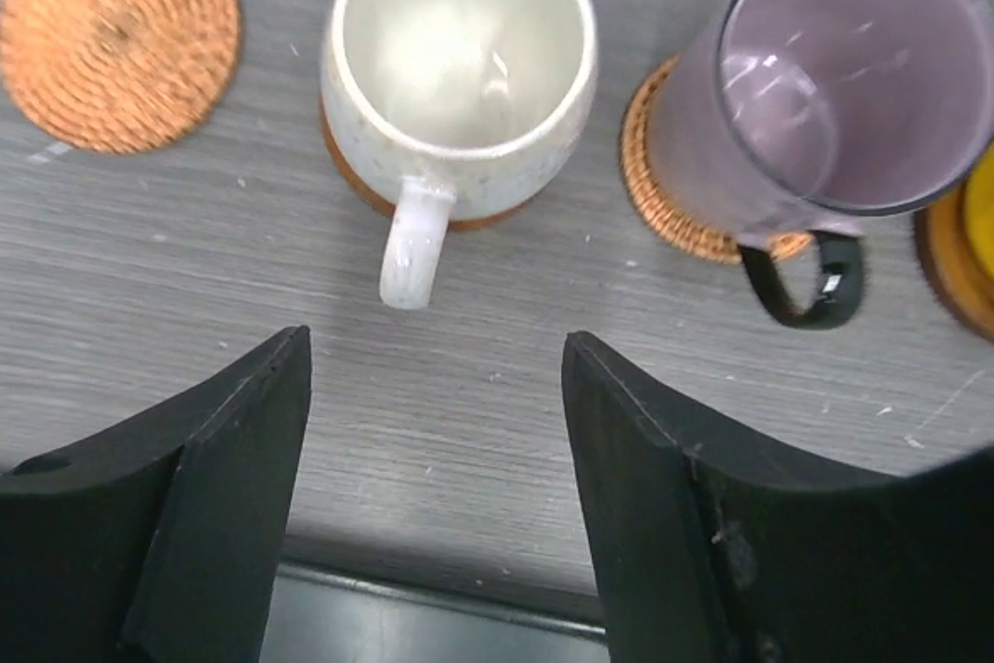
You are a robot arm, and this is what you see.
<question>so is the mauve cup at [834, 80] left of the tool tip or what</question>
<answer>No</answer>
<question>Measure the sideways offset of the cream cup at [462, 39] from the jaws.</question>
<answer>Right 9 millimetres</answer>
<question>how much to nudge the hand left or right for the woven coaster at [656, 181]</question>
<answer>Right 91 millimetres</answer>
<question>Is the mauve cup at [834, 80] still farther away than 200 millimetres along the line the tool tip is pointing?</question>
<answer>No</answer>
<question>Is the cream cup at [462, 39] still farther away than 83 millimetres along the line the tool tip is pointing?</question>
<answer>Yes</answer>
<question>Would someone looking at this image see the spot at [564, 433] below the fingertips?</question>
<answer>Yes</answer>
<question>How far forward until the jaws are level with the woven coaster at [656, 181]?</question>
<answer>123 millimetres</answer>
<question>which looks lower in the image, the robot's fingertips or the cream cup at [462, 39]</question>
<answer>The robot's fingertips</answer>
